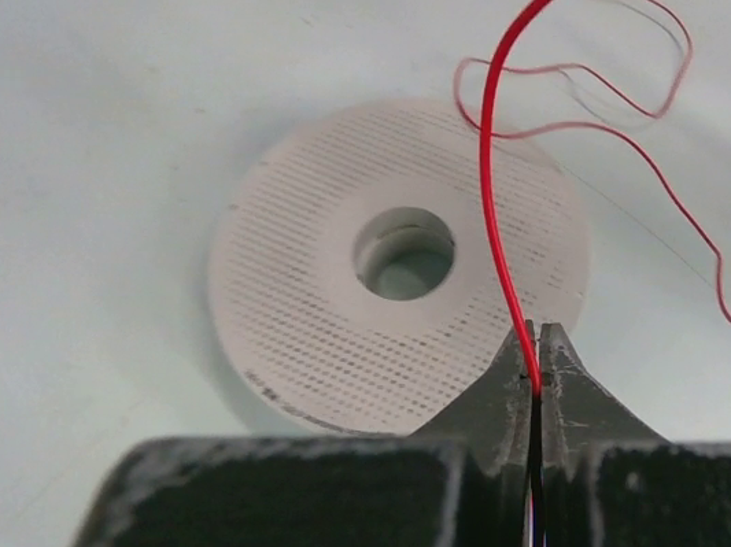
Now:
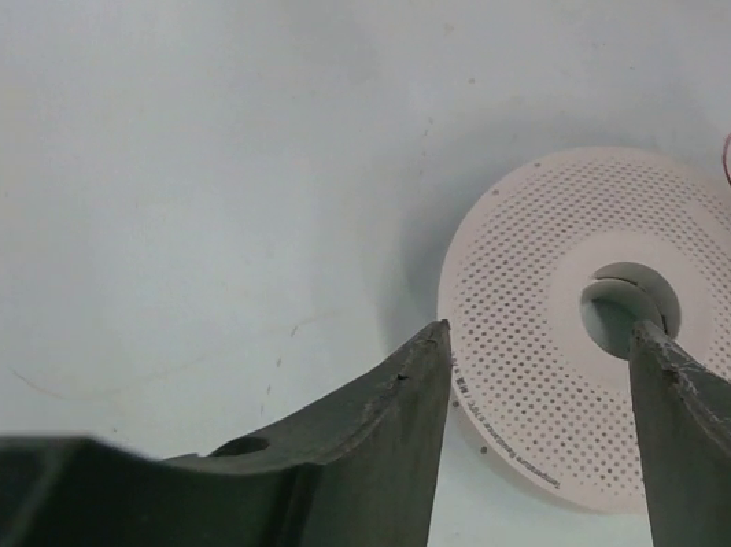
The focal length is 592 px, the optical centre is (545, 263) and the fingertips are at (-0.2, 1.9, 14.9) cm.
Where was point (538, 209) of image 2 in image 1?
[280, 203]
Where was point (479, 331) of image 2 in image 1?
[267, 339]
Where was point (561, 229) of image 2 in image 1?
[310, 211]
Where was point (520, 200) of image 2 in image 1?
[259, 203]
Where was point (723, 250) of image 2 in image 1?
[470, 159]
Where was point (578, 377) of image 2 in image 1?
[375, 335]
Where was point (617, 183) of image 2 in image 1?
[348, 144]
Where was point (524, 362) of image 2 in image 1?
[320, 346]
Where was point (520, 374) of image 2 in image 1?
[321, 358]
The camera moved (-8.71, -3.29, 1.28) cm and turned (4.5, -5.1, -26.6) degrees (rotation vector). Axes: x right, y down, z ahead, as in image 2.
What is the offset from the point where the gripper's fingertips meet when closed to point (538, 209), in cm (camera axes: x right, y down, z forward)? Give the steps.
Match in image 1: (280, 203)
Lens distortion: small
Corrected for the turn = (280, 203) rotated by (-4.5, 5.1, 26.6) degrees = (383, 154)
Parallax in x = 383 - 538 = -155 px
Pixels from centre = 383 - 545 = -162 px
Depth = (focal length · move right - pixels from centre · move ahead) / parallax = (592 · (-8.71) - (-162) · 1.28) / (-155) = (-5156.32 - (-207.36)) / (-155) = -4948.96 / (-155) = 31.9 cm
Right of the camera = (x - centre x) · depth / focal length = (538 - 545) · 31.9 / 592 = -0.4 cm
Down from the camera = (y - centre y) · depth / focal length = (209 - 263) · 31.9 / 592 = -2.9 cm
From the fingertips = (right, down, depth) - fingertips = (-0.4, -2.9, 31.9) - (-0.2, 1.9, 14.9) = (-0.2, -4.8, 17.0) cm
Between the fingers? no
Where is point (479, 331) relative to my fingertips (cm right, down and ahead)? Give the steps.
Match in image 1: (267, 339)
Lens distortion: small
Corrected for the turn = (267, 339) rotated by (-4.5, 5.1, 26.6) degrees = (311, 264)
Parallax in x = 311 - 479 = -168 px
Pixels from centre = 311 - 545 = -234 px
Depth = (focal length · move right - pixels from centre · move ahead) / parallax = (592 · (-8.71) - (-234) · 1.28) / (-168) = (-5156.32 - (-299.52)) / (-168) = -4856.8 / (-168) = 28.9 cm
Right of the camera = (x - centre x) · depth / focal length = (479 - 545) · 28.9 / 592 = -3.2 cm
Down from the camera = (y - centre y) · depth / focal length = (331 - 263) · 28.9 / 592 = 3.3 cm
From the fingertips = (right, down, depth) - fingertips = (-3.2, 3.3, 28.9) - (-0.2, 1.9, 14.9) = (-3.0, 1.4, 14.0) cm
Between the fingers? no
